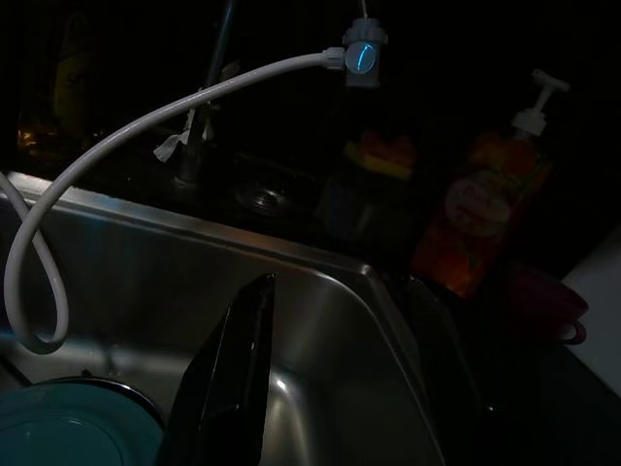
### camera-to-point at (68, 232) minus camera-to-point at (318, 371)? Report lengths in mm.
Something like -103 millimeters.

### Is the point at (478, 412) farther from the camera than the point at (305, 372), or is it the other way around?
The point at (305, 372) is more distant.

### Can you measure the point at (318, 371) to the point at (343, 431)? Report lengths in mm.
~101 millimeters

